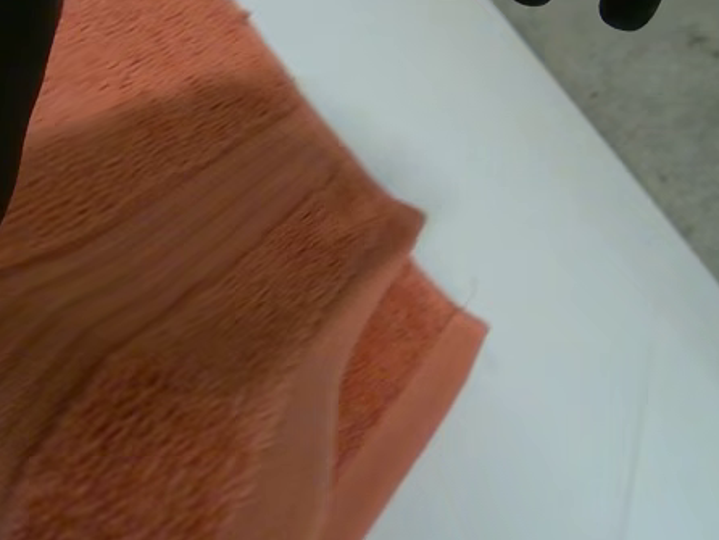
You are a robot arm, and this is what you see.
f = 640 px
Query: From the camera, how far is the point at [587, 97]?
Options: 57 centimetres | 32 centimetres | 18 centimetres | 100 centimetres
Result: 57 centimetres
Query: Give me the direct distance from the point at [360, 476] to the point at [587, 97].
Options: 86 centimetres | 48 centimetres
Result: 48 centimetres
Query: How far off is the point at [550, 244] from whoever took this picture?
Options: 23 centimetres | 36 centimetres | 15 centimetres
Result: 36 centimetres
